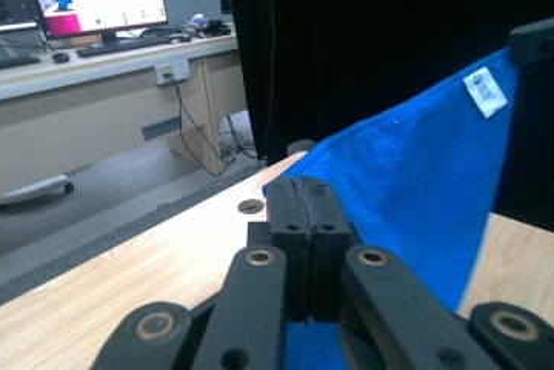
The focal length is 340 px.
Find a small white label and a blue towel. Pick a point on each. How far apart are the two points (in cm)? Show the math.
Small white label: at (485, 90), depth: about 24.1 cm
Blue towel: at (419, 219), depth: about 20.9 cm
Difference across the image: about 11.1 cm
Depth difference = 24.1 - 20.9 = 3.2 cm
Total distance = sqrt(difference across the image^2 + depth difference^2) = sqrt(11.1^2 + 3.2^2) = 11.6 cm
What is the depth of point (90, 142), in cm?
146.4
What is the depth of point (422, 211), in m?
0.211
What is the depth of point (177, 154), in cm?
223.8
